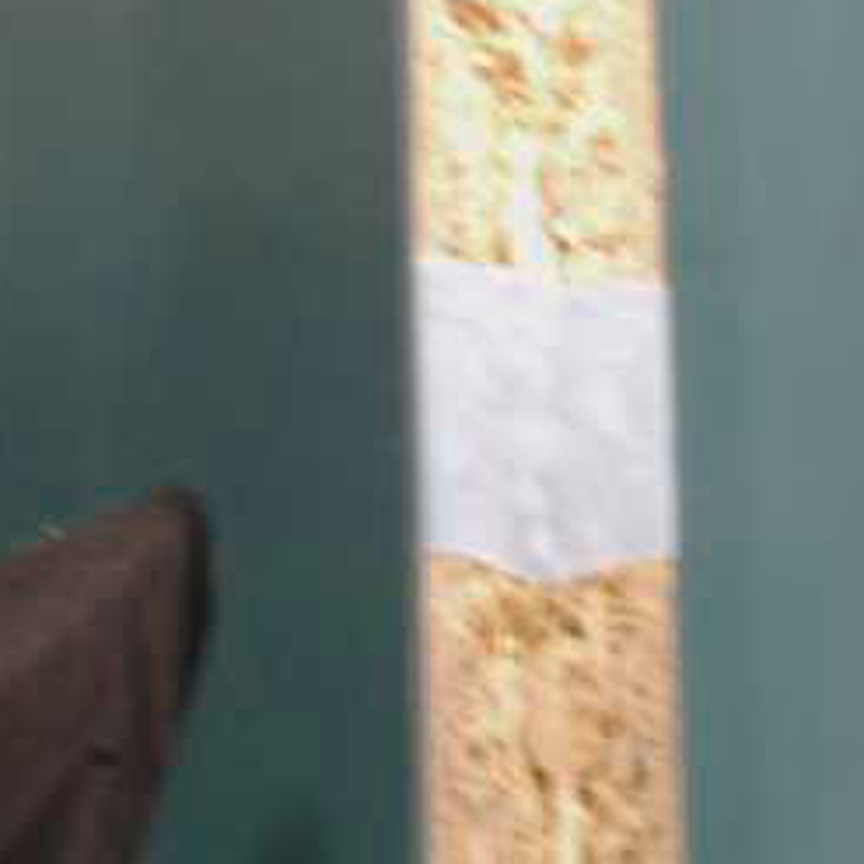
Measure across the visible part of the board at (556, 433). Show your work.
Physical size ≈ 1.3 cm
Endpoints: (417, 437), (672, 430)
Apparent size = √((672 − 417)² + (437 − 430)²) = 255 px
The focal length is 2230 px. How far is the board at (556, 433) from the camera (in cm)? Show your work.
Depth = focal length × physical size / apparent size = 2230 × 1.3 / 255 = 11.4 cm
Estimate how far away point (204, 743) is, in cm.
14.9
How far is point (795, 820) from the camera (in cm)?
15.1
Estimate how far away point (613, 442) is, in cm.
11.2
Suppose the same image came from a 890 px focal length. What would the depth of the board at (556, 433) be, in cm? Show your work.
Depth = focal length × physical size / apparent size = 890 × 1.3 / 255 = 4.5 cm
